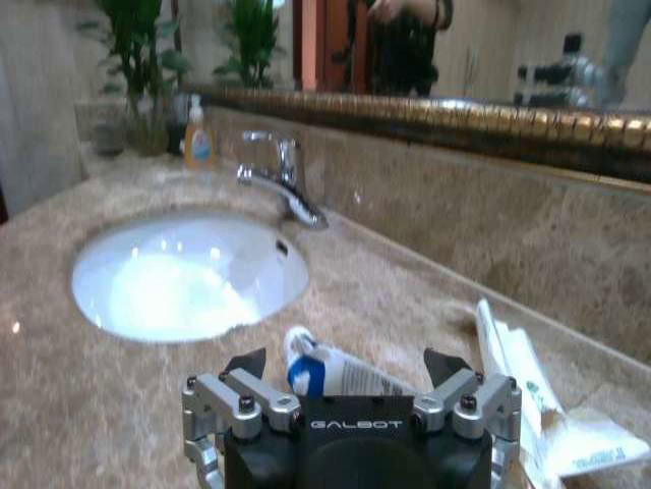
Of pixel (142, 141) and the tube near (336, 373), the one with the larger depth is pixel (142, 141).
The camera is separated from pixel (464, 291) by 43.5 centimetres.
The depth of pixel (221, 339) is 35.3 centimetres.
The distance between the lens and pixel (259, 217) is 68.5 centimetres.
